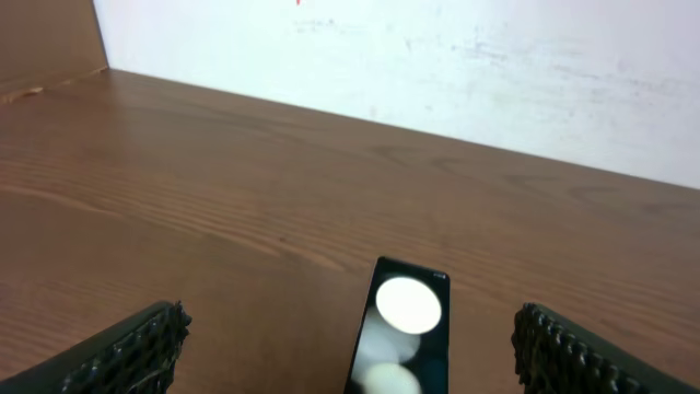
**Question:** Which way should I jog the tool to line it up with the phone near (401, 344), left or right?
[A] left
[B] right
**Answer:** B

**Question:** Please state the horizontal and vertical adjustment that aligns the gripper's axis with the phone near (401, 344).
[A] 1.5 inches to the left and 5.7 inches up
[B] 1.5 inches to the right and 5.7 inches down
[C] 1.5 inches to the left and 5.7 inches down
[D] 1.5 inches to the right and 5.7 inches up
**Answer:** B

